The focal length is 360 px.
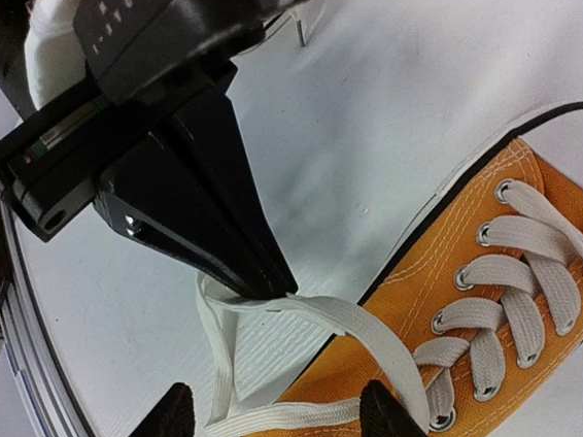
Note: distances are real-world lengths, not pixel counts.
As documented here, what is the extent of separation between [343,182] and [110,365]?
22.0 centimetres

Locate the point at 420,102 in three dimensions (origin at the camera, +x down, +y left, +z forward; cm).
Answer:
(-6.0, -6.7, 16.9)

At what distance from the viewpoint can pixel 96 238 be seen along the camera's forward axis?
0.267 metres

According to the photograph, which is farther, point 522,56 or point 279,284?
point 522,56

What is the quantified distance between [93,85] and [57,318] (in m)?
0.287

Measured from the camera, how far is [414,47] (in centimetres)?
17.6

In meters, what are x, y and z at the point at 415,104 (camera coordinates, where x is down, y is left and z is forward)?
(-0.059, -0.065, 0.171)

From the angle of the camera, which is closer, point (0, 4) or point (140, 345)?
point (0, 4)

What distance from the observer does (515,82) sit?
0.486 feet

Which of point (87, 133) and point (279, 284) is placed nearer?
point (87, 133)

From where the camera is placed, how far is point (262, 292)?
0.122 m

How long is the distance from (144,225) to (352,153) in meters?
0.109

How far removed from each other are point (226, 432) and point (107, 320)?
0.517 feet

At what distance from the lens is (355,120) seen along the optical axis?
18.4 centimetres

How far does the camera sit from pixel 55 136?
8.2 centimetres

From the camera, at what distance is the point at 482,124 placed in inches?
6.05

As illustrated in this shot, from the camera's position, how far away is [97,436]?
233 millimetres
